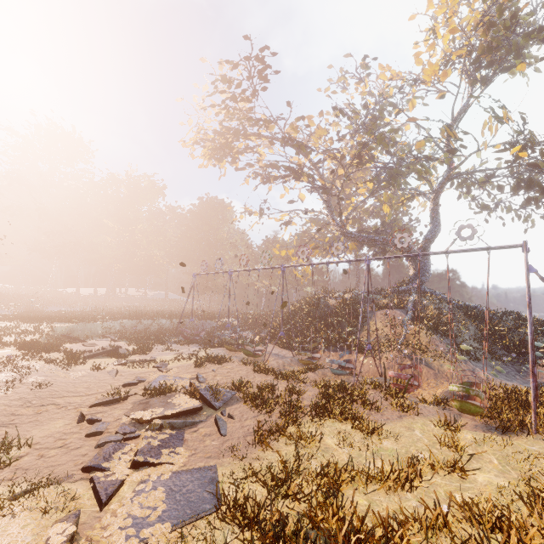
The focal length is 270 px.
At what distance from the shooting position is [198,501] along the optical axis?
16.9 feet

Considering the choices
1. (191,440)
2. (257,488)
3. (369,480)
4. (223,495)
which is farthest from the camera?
(191,440)

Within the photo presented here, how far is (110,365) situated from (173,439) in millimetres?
9804

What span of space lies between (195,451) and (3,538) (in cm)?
358

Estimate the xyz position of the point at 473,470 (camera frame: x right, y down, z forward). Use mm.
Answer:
(4595, 4518, 6191)

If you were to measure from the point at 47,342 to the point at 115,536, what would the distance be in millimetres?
21614

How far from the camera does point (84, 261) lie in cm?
6881

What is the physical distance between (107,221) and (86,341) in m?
49.1

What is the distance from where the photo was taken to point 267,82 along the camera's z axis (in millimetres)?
22016

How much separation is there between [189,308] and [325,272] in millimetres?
30114

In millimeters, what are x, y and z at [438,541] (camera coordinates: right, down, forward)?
(2518, 4076, 4121)

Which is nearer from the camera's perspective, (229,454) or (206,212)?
(229,454)

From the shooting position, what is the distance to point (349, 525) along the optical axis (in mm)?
4379

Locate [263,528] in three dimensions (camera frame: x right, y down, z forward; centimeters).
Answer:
(-15, 431, 457)

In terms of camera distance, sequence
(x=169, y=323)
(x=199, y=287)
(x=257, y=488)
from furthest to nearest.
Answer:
(x=199, y=287), (x=169, y=323), (x=257, y=488)

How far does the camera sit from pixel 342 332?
2164 centimetres

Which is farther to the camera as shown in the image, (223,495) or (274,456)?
(274,456)

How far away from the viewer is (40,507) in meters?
4.48

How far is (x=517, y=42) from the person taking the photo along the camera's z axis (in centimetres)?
2183

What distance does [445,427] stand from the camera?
337 inches

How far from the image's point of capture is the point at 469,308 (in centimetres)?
2106

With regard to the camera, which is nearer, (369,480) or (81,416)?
(369,480)

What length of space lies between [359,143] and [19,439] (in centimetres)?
2717
